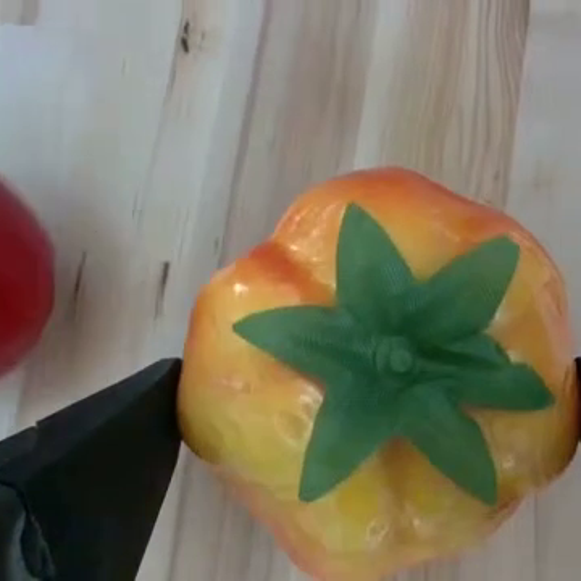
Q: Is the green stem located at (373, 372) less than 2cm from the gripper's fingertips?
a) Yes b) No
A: b) No
